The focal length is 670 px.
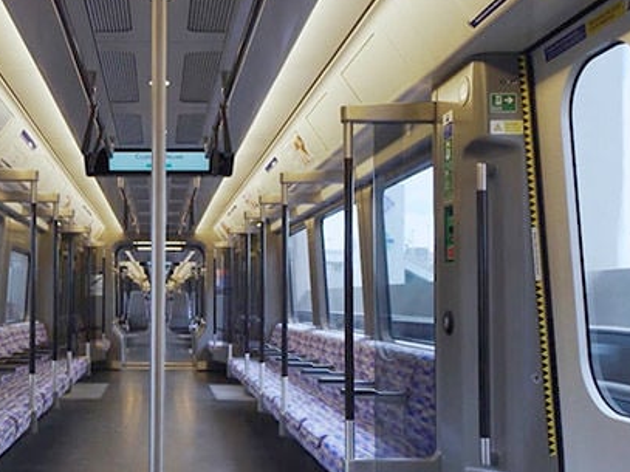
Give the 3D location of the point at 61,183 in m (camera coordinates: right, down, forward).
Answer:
(-3.21, -0.68, 8.09)

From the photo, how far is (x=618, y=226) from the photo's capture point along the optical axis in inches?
125

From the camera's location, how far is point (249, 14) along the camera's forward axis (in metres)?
3.77

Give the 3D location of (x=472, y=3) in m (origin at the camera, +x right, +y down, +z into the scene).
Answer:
(0.61, -0.96, 3.12)

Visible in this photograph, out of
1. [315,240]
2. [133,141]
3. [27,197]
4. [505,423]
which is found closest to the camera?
[505,423]

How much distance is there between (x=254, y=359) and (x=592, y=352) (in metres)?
6.72

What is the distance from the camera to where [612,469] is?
9.82 ft

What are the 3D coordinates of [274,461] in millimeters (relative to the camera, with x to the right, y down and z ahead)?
(-387, 2042, 6036)

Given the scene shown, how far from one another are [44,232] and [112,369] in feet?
16.2

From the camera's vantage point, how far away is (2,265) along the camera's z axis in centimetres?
773

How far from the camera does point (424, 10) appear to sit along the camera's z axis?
346 centimetres

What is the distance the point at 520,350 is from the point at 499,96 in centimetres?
117

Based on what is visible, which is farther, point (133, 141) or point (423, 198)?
point (133, 141)

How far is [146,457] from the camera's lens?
19.6 feet

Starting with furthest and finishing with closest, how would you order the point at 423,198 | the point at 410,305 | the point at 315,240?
the point at 315,240 > the point at 410,305 > the point at 423,198

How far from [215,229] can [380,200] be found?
823cm

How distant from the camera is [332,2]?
433 cm

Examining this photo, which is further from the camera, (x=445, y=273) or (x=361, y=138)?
(x=361, y=138)

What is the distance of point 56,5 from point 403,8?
1.76 metres

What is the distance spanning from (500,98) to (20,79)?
3.76 meters

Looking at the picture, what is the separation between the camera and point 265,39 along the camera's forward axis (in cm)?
429

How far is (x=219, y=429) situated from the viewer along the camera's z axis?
288 inches

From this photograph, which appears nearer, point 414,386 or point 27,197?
point 414,386
